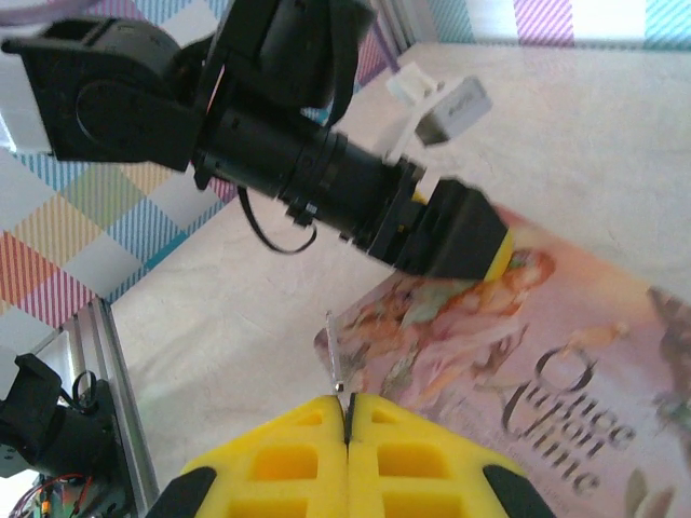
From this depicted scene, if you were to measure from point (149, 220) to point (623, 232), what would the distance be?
0.67m

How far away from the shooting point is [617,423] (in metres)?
0.20

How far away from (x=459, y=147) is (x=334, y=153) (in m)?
0.32

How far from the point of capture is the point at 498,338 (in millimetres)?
253

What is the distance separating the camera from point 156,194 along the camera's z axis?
0.70 meters

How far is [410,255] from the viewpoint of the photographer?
24.5cm

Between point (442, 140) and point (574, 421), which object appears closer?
point (574, 421)

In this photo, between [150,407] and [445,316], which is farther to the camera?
[150,407]

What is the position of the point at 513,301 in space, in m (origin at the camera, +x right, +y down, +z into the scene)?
(0.108, 0.026, 0.263)

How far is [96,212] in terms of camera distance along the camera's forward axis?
26.02 inches

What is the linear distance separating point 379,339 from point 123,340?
0.45 meters

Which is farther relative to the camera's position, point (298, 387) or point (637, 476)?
point (298, 387)

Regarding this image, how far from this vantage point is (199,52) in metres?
0.24

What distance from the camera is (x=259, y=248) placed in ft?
1.91

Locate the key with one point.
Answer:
(333, 350)

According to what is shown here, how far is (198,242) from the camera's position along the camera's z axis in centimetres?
67.2

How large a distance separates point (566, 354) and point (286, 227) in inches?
16.52

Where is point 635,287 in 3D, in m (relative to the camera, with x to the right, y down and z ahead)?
(0.163, 0.015, 0.232)
